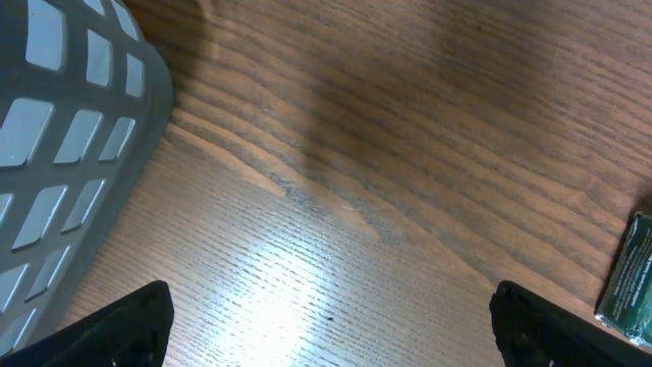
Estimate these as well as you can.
[request] What's the z-distance of the surface at column 594, row 346 from the camera? Tell me briefly.
[reply] About 6.0 centimeters.
[request] distance from camera to the surface at column 34, row 170? Tell me briefly.
[reply] Close to 11.4 centimeters.
[request] what is distance between the surface at column 398, row 185 and the surface at column 594, row 346
Tell me briefly.
[reply] ~13.5 centimeters
